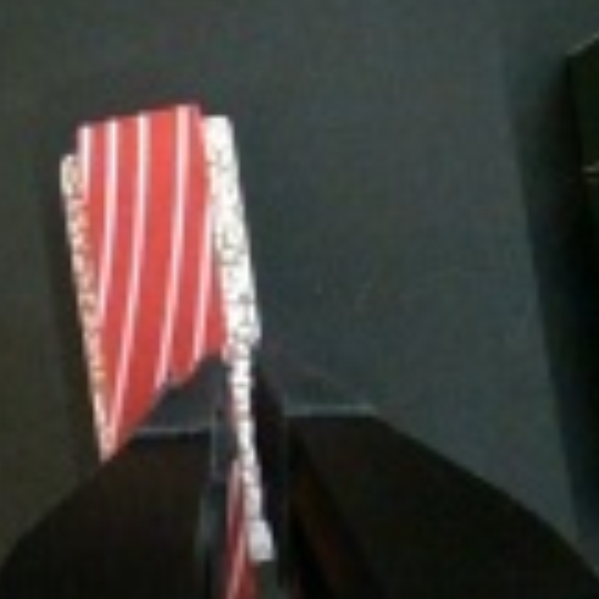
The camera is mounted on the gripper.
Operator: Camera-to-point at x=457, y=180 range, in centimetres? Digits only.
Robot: 20.1
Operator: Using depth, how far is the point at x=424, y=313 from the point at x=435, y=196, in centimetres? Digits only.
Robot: 2.0
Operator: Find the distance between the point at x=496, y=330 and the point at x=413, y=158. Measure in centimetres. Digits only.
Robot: 3.4
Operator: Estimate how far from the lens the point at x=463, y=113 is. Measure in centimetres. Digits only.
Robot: 20.1
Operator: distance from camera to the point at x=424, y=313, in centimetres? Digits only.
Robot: 19.9
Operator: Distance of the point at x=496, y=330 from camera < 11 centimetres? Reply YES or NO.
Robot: NO
